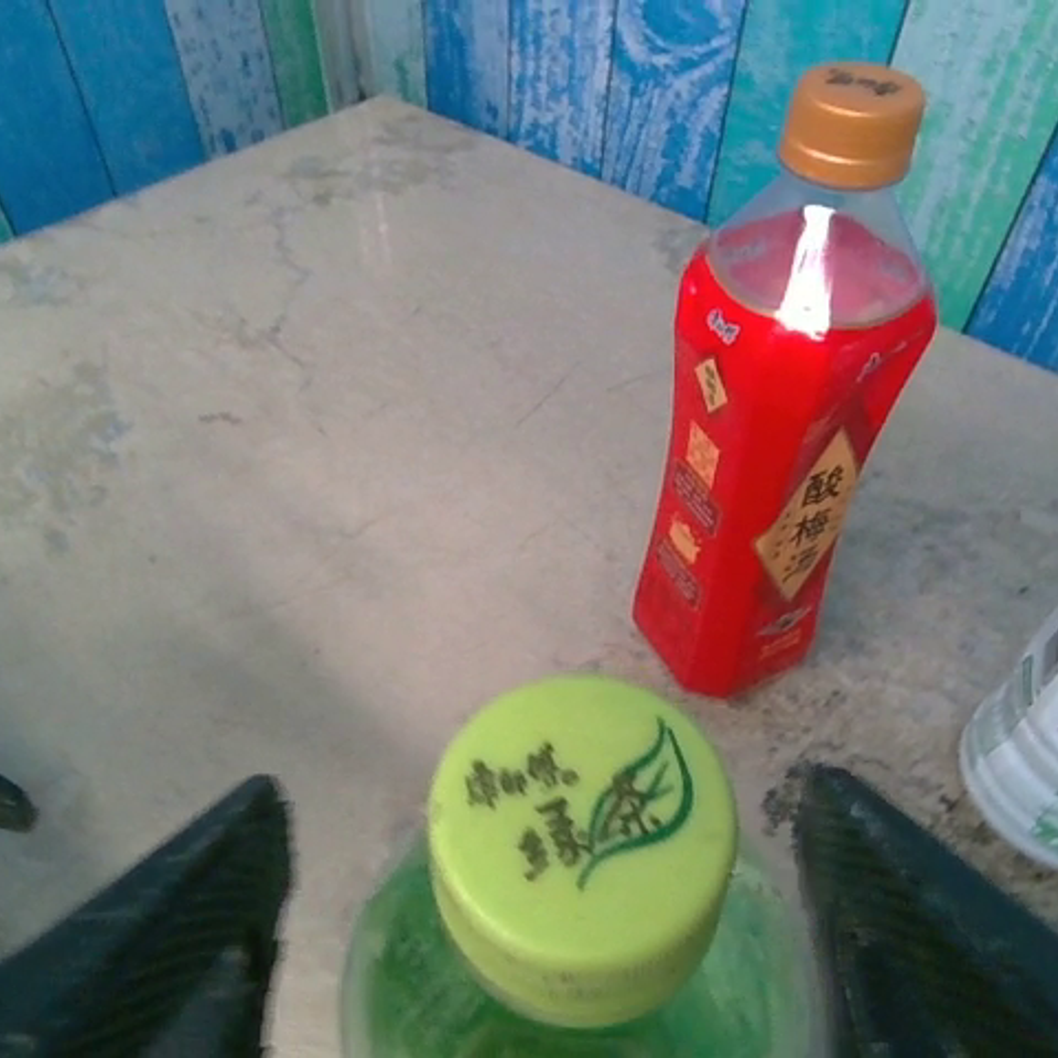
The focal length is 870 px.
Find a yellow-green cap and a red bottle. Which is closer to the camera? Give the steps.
Yellow-green cap: pixel (583, 840), depth ~ 8.0 cm
Red bottle: pixel (776, 488), depth ~ 25.0 cm
Comparison: 8.0 < 25.0
Answer: yellow-green cap
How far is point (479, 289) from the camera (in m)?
0.529
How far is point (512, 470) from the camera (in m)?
0.423
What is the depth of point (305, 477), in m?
0.421
